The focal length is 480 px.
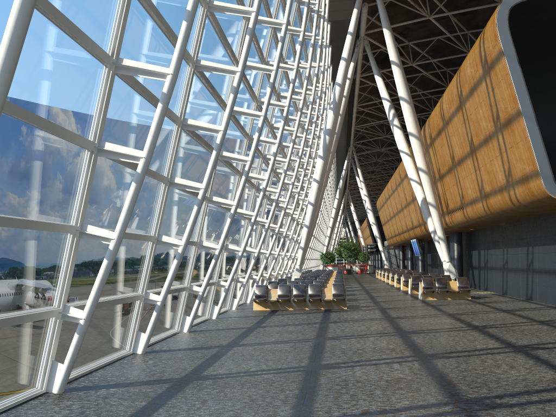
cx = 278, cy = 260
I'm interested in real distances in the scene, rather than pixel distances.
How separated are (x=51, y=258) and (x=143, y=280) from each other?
3044 millimetres

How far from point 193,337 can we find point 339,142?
1686 inches

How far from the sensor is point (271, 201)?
20.6 metres

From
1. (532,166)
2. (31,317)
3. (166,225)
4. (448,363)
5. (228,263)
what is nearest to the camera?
(31,317)

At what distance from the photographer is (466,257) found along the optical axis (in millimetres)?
26543

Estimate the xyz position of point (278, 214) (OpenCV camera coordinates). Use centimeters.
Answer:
(4, -233, 2412)

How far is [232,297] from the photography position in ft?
56.3

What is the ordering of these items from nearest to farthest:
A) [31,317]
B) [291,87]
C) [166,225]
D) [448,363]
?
[31,317] → [448,363] → [166,225] → [291,87]

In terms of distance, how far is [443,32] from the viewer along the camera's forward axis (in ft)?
111

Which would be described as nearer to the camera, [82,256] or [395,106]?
[82,256]

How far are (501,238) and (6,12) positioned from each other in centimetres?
2043

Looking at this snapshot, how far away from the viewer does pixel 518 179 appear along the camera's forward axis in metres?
13.5

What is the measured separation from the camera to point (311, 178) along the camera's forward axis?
1401 inches

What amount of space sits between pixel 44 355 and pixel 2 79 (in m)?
3.99

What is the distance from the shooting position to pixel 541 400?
5.50m

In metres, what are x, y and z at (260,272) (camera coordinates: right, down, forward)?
(-0.73, 0.51, 19.67)

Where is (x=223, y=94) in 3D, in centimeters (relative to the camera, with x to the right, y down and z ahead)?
(-128, -389, 1121)

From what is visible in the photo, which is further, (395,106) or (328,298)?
(395,106)

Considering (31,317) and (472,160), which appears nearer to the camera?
(31,317)

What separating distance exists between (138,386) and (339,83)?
19.1 meters

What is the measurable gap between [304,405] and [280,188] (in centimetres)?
1207

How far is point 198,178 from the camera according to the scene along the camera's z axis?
35.5 ft

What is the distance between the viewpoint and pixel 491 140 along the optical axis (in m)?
14.6
